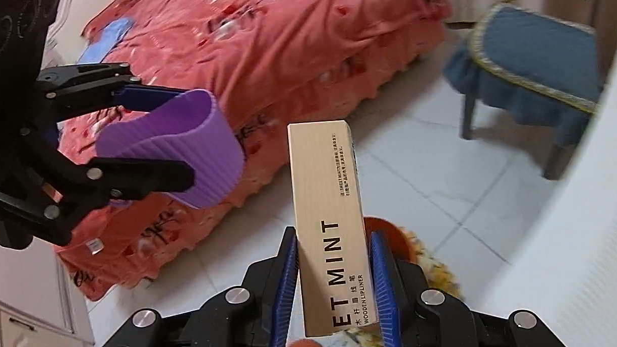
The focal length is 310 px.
(1) For the box @ <329, 222>, is its width over 5 centimetres? (yes/no)
Solution: no
